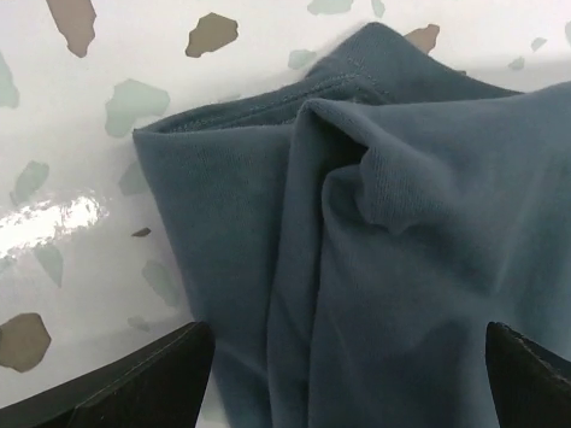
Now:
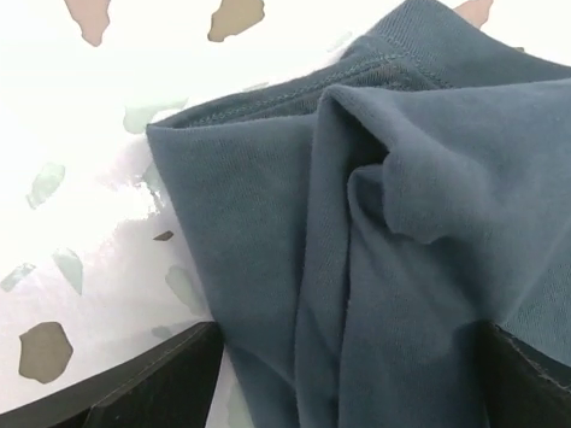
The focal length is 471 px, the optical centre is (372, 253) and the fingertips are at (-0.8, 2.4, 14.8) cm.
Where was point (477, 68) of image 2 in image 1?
[426, 87]
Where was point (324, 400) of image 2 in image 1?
[295, 384]
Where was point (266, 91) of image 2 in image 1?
[239, 103]
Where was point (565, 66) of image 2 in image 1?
[501, 88]
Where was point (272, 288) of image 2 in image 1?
[246, 281]
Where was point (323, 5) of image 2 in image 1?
[290, 28]
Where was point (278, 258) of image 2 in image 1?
[252, 253]
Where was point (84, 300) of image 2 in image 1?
[63, 292]
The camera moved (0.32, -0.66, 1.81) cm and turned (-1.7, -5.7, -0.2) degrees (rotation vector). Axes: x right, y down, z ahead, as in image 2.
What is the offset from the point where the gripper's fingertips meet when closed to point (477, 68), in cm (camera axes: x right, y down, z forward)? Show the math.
Match in image 1: (426, 87)
Lens distortion: small
Without the rotation = (426, 87) rotated by (1.7, 5.7, 0.2) degrees = (476, 68)
Parallax in x = 476 - 477 = -1 px, too small to triangulate
Estimated depth ≈ 15.1 cm
Right of the camera = (x - centre x) × depth / focal length = (477 - 372) × 15.1 / 471 = 3.4 cm
Down from the camera = (y - centre y) × depth / focal length = (68 - 253) × 15.1 / 471 = -5.9 cm
Offset = (right, down, depth) - fingertips = (3.4, -5.9, 15.1) - (-0.8, 2.4, 14.8) = (4.2, -8.3, 0.3) cm
Is that point where the fingertips would close? no
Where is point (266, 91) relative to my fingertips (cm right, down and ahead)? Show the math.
Match in image 1: (239, 103)
Lens distortion: small
Without the rotation = (239, 103) rotated by (1.7, 5.7, 0.2) degrees = (288, 91)
Parallax in x = 288 - 266 = 22 px
Pixels from centre = 288 - 372 = -84 px
Depth = (focal length × move right - pixels from centre × move ahead) / parallax = (471 × 0.32 - (-84) × 1.81) / 22 = (150.72 - (-152.04)) / 22 = 302.76 / 22 = 13.8 cm
Right of the camera = (x - centre x) × depth / focal length = (266 - 372) × 13.8 / 471 = -3.1 cm
Down from the camera = (y - centre y) × depth / focal length = (91 - 253) × 13.8 / 471 = -4.7 cm
Offset = (right, down, depth) - fingertips = (-3.1, -4.7, 13.8) - (-0.8, 2.4, 14.8) = (-2.3, -7.1, -1.0) cm
Is that point where the fingertips would close? no
